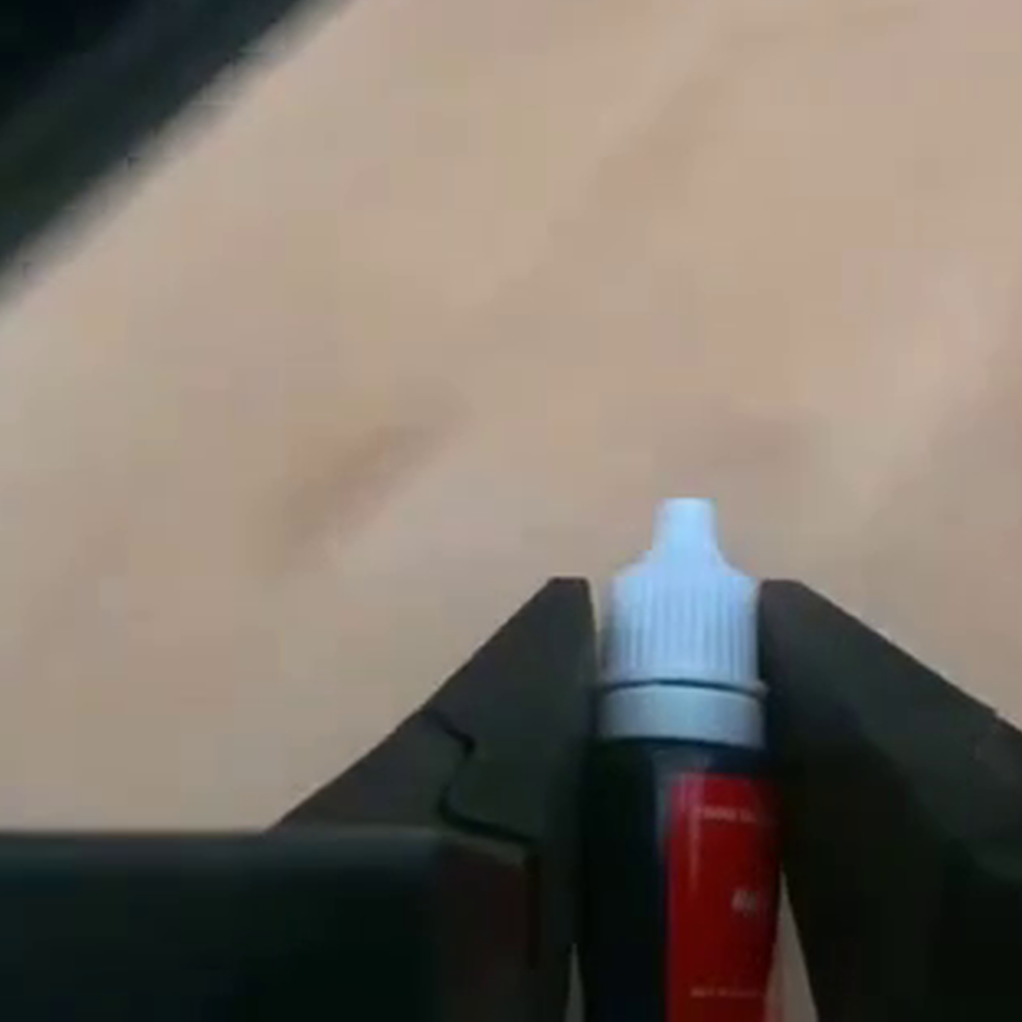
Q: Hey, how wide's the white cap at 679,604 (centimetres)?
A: 1.3 cm
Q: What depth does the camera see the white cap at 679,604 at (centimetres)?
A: 9.4 cm
